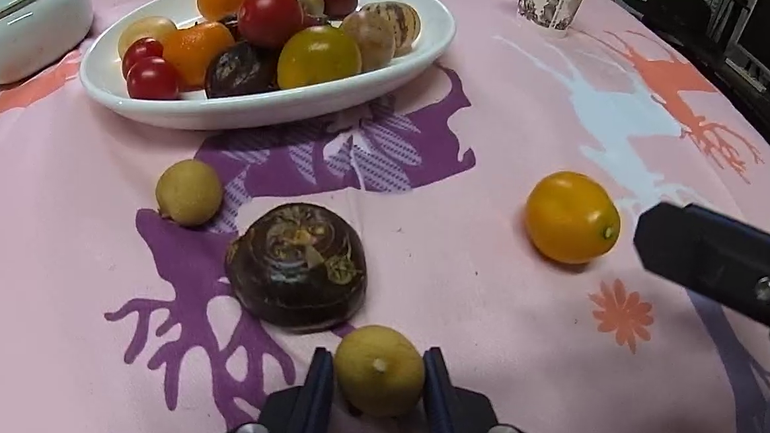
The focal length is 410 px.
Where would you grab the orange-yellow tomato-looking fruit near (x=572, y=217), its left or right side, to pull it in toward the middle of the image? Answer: Left.
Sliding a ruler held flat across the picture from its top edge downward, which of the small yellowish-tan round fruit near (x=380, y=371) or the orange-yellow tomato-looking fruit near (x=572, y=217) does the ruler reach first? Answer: The orange-yellow tomato-looking fruit.
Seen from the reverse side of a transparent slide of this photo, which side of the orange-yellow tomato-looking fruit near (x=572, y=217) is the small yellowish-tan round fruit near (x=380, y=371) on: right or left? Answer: Right.
